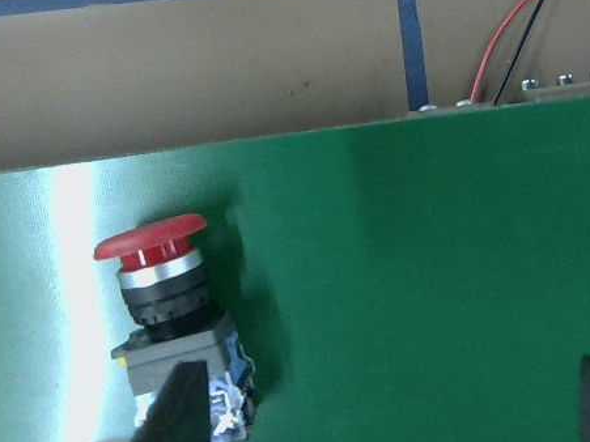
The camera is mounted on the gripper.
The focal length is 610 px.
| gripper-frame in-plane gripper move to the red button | 0.080 m to the left, 0.019 m up |
